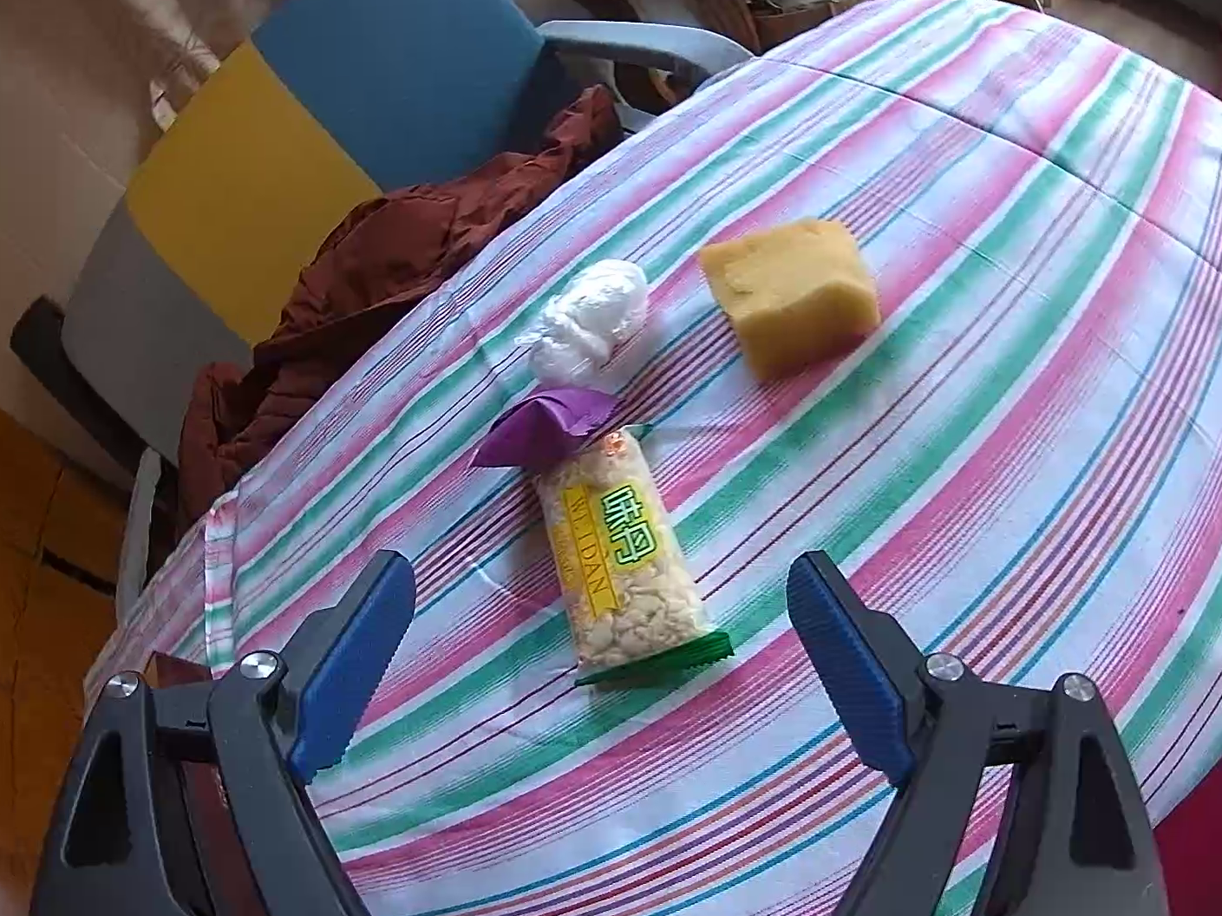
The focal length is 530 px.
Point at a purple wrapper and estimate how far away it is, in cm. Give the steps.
Pixel: (547, 429)
Edge pixels: (493, 468), (598, 390)
Span in pixels = √((598 − 493)² + (468 − 390)²) = 131 px
Actual span ≈ 6.0 cm
Depth = focal length × actual span / span in pixels = 530 × 6.0 / 131 = 24.3 cm
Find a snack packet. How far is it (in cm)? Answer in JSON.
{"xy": [625, 564], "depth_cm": 19.2}
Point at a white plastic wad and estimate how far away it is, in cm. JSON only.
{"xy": [591, 321], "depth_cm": 25.1}
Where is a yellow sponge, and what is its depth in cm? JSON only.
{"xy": [794, 308], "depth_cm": 20.0}
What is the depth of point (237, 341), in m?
0.830
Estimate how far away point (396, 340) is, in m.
0.400
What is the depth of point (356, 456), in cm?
35.0
